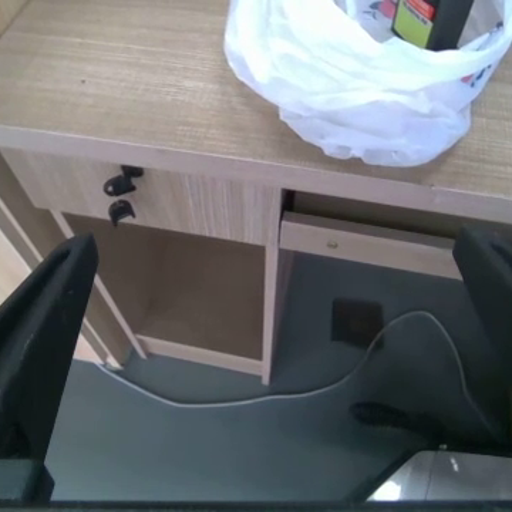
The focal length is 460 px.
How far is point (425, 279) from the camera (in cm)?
110.8
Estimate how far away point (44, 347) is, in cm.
9.3
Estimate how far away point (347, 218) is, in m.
0.472
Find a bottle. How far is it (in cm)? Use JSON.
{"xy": [431, 20], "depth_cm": 40.6}
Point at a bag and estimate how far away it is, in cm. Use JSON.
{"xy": [374, 94], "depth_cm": 33.2}
